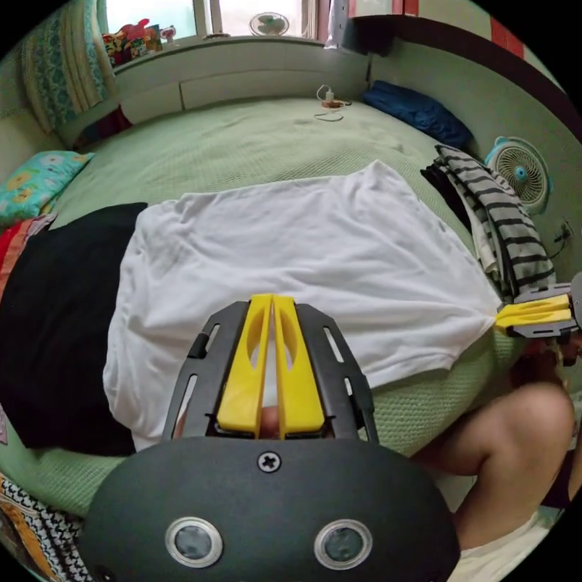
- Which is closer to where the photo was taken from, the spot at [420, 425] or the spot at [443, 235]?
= spot at [420, 425]
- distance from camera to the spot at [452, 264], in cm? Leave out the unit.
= 34.5
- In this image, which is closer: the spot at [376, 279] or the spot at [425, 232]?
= spot at [376, 279]
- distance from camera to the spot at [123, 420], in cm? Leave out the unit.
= 16.3
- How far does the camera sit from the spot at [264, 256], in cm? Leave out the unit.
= 33.3
